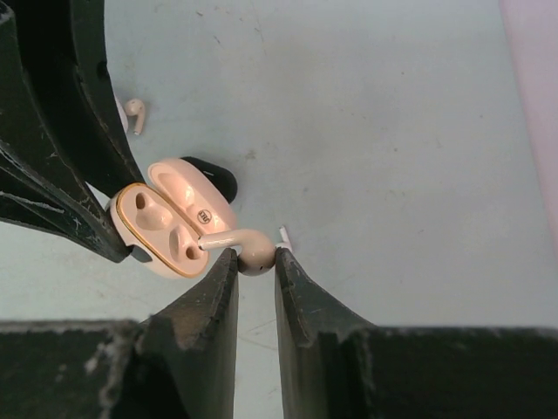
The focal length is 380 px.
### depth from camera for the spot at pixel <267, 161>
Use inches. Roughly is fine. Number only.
16

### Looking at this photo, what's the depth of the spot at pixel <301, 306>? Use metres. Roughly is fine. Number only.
0.09

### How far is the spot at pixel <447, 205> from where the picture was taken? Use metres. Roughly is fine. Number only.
0.49

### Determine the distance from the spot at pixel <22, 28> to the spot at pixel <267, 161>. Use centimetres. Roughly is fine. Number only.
28

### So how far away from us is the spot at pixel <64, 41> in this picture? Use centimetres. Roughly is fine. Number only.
13

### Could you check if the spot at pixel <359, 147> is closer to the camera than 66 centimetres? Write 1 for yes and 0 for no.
1

